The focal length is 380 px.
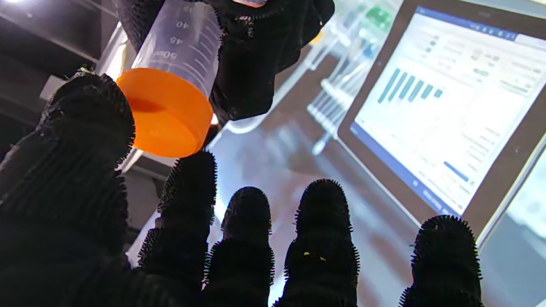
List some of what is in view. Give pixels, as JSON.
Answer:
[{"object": "clear graduated test tube", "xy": [185, 42]}]

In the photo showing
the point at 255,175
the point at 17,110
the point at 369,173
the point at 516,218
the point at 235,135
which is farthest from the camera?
the point at 17,110

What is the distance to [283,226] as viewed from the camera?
0.88 meters

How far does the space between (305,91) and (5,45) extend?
14.906ft

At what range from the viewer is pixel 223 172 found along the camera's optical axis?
1138 millimetres

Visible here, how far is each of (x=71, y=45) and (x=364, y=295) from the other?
4.68 meters

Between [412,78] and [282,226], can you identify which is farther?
[282,226]

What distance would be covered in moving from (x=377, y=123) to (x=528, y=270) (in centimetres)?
36.1

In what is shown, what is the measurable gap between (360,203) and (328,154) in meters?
0.15

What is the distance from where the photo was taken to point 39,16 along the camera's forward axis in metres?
4.11

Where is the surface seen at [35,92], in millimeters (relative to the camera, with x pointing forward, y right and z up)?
(4091, -2776, 717)

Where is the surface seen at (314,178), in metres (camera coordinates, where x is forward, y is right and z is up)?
(0.869, 0.088, -0.055)

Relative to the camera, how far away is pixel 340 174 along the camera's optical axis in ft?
2.70

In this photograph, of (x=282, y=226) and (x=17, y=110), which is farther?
(x=17, y=110)

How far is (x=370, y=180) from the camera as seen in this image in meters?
0.76

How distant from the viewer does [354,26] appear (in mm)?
962

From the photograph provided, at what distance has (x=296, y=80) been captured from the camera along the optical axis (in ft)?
3.44

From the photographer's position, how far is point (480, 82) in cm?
68.5
